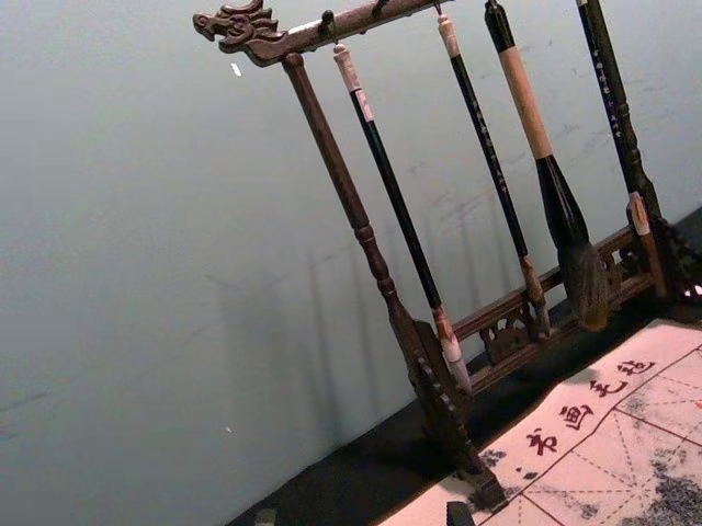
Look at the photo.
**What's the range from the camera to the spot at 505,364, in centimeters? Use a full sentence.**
The z-distance from the camera to the spot at 505,364 is 28.0 cm.

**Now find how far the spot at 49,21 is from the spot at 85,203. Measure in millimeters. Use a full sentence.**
Measured point to point, the spot at 85,203 and the spot at 49,21 are 123 mm apart.

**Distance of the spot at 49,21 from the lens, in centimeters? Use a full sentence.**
Relative to the camera, the spot at 49,21 sits at a depth of 28.9 cm.

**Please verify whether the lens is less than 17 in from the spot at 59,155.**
Yes.

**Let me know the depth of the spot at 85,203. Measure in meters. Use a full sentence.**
Measured from the camera, the spot at 85,203 is 0.301 m away.

